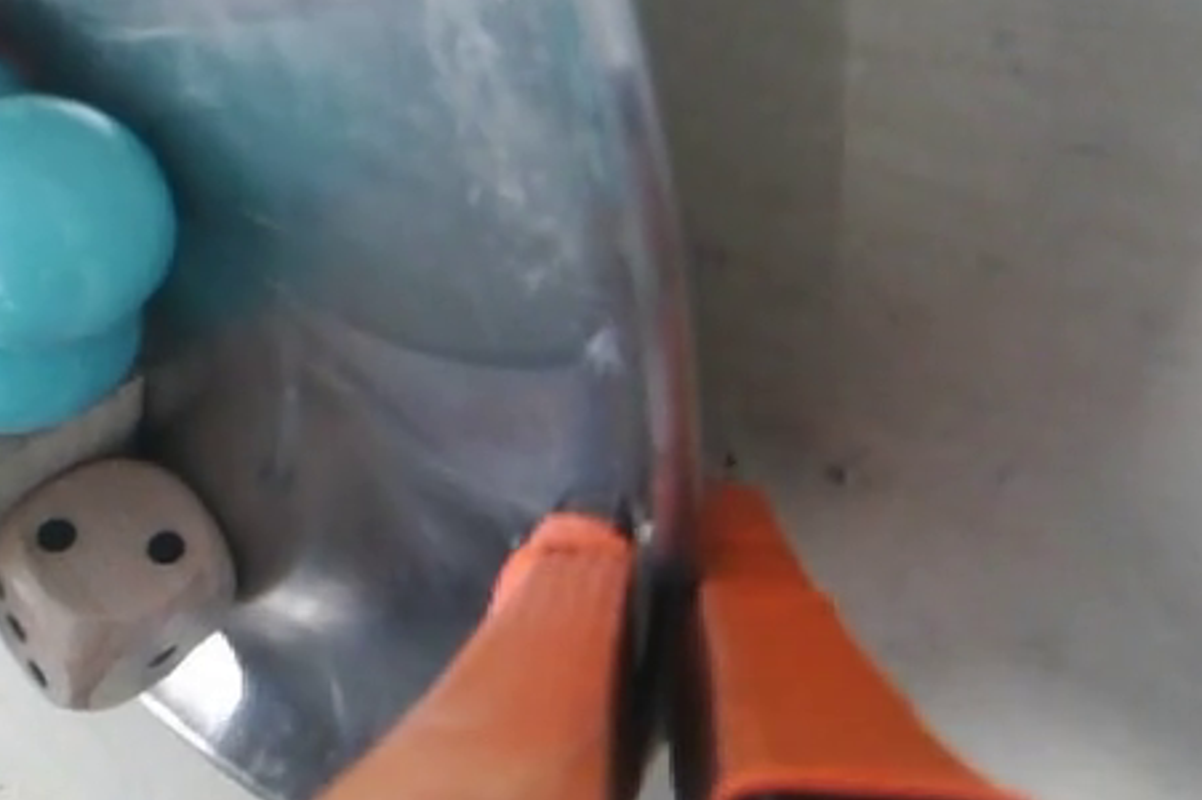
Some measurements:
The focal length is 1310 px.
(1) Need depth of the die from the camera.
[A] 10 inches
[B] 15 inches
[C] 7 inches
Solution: [C]
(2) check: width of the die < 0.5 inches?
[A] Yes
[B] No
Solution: [B]
